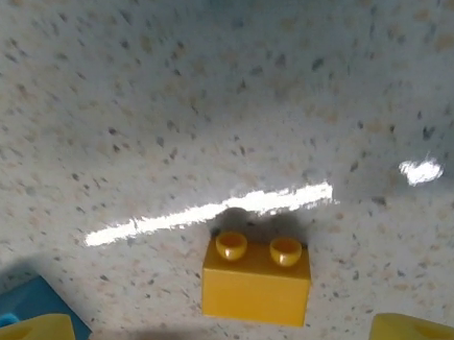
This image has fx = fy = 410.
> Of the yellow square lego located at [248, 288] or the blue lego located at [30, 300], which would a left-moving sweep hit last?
the blue lego
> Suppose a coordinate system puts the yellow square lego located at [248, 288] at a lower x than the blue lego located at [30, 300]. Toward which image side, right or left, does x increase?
left
